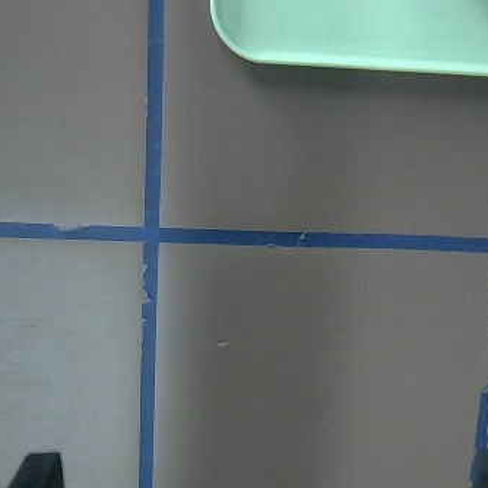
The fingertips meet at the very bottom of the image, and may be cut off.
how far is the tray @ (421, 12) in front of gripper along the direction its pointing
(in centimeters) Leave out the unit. 30.8
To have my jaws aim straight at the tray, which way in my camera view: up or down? up
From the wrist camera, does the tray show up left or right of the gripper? right
